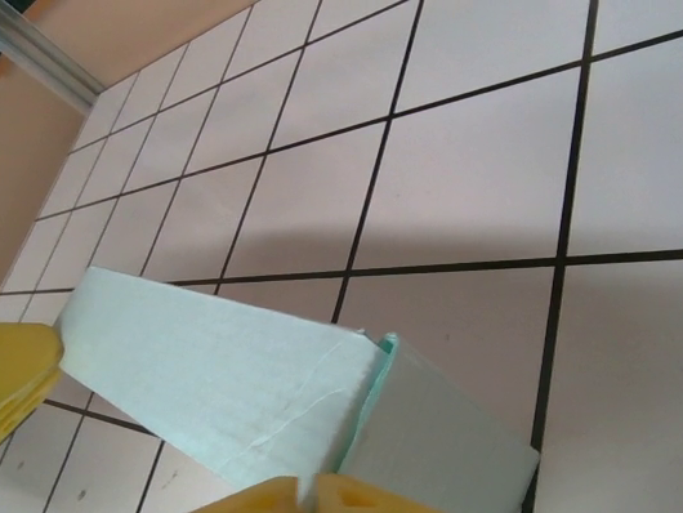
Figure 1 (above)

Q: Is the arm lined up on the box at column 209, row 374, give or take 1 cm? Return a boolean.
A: False
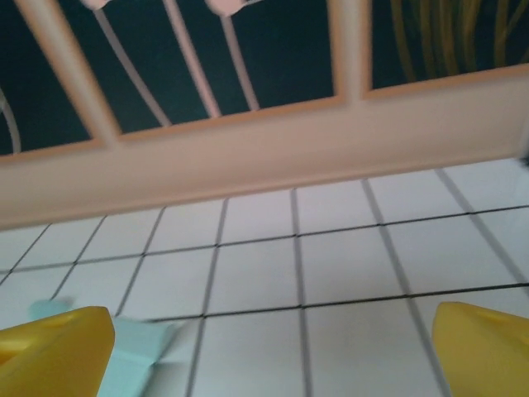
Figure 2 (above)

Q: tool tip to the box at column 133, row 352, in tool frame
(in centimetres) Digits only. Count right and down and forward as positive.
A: [-12.8, +19.6, +14.6]
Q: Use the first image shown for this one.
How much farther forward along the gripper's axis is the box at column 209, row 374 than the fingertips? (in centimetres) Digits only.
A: 4.1
